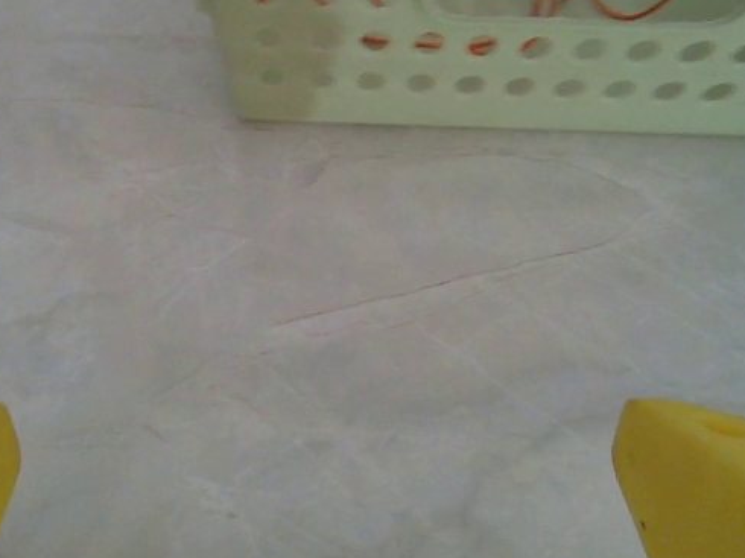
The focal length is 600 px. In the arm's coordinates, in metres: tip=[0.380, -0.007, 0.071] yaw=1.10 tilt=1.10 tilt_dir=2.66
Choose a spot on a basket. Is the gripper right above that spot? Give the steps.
Basket: at (342, 28)
Spot straight below the gripper: (309, 503)
Gap right in the image ≈ 0.009 m
Gap up in the image ≈ 0.106 m
Image right, in the arm's axes = (cos(yaw), sin(yaw)) = (cos(1.10), sin(1.10)) = (0.454, 0.891)
Image up, in the arm's axes = (-sin(yaw), cos(yaw)) = (-0.891, 0.454)
Move = gap right × image right + gap up × image up = 0.009 × (0.454, 0.891) + 0.106 × (-0.891, 0.454) = (-0.090, 0.056) m
Target = tip + move = (0.380, -0.007) + (-0.090, 0.056) = (0.290, 0.049) m
Distance to move = √((-0.090)² + 0.056²) = 0.106 m
Lined up (within 0.02 m)? 0.106 ≥ 0.02, so no
